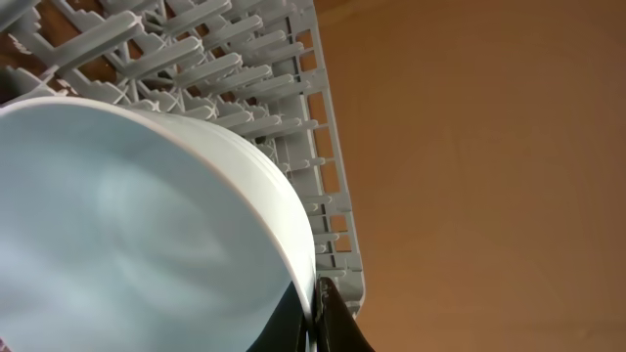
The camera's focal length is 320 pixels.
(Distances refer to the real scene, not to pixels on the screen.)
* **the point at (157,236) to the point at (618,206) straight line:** 637 mm
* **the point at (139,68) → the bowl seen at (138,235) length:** 180 mm
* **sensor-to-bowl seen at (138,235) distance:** 137 mm
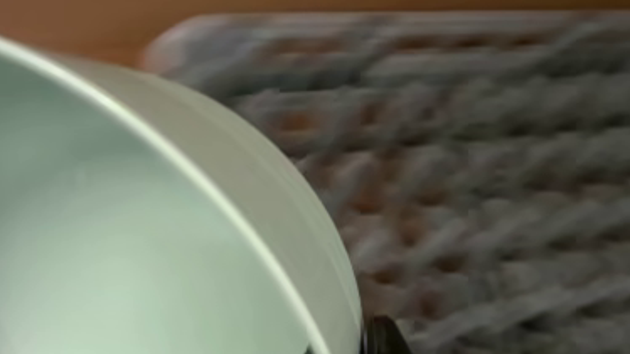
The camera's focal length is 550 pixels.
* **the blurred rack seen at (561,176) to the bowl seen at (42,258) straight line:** 421 mm
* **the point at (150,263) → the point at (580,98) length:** 452 mm
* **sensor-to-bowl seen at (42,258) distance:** 135 mm
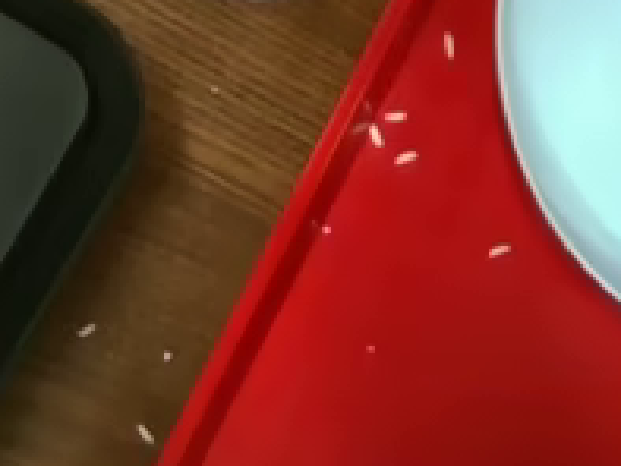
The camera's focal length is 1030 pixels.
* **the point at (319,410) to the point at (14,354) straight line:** 84 mm
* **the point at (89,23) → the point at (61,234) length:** 54 mm
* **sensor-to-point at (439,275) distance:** 289 mm
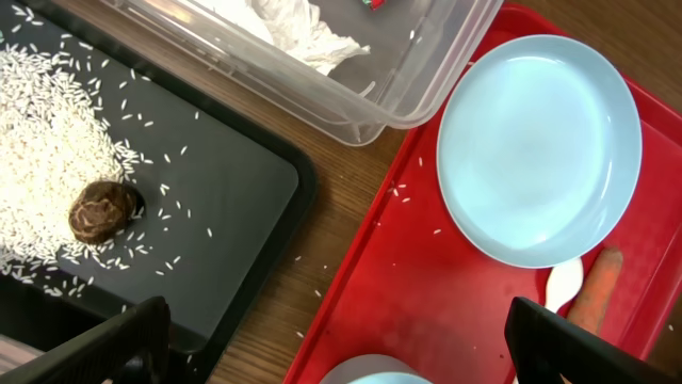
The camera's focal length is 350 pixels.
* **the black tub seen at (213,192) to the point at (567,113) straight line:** 298 mm
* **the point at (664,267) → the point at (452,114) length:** 260 mm
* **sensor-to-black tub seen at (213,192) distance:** 253 mm
